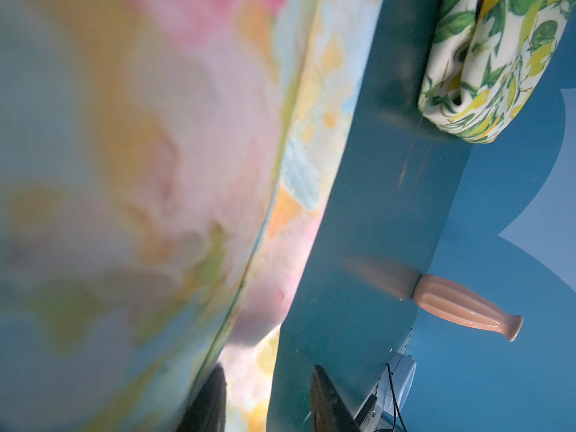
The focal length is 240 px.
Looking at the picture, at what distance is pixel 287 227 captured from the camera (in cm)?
9.8

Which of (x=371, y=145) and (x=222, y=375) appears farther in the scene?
(x=371, y=145)

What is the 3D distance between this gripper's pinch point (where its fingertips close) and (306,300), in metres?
0.04

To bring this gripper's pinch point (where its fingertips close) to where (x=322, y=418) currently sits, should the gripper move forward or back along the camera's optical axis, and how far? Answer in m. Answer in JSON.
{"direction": "back", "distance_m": 0.021}

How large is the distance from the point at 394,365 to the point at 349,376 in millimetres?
265

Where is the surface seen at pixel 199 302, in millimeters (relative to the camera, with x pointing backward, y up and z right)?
(-73, -26, -28)

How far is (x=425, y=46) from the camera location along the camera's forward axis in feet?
0.51

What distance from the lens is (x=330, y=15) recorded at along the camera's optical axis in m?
0.08

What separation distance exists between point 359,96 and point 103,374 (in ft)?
0.42

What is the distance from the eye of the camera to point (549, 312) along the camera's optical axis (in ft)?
1.45

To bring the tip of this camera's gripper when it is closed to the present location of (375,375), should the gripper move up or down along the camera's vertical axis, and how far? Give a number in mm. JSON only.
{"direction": "down", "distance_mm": 178}

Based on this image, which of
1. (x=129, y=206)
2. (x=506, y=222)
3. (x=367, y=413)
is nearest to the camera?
(x=129, y=206)

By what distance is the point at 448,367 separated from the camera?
0.55m

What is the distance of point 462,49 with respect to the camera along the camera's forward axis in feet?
0.49

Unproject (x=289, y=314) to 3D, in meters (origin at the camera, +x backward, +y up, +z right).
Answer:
(-0.119, -0.047, 0.000)

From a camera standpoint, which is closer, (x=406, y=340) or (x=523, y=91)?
(x=523, y=91)

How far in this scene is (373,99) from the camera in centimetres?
12.4

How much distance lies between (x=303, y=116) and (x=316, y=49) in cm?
1.8

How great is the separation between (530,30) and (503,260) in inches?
17.25

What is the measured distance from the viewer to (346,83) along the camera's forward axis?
9.8 centimetres

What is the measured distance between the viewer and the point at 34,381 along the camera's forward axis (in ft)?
0.14

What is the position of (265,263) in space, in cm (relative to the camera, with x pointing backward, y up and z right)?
(-9.4, -1.8, -0.9)

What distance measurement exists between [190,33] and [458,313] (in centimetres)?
46.3

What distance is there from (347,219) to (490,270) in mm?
489

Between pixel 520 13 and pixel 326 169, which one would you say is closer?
pixel 326 169

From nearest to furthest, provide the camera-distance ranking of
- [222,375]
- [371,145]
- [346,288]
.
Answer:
[222,375]
[371,145]
[346,288]

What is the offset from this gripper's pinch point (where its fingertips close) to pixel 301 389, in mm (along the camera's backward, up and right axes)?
(-68, -53, 17)
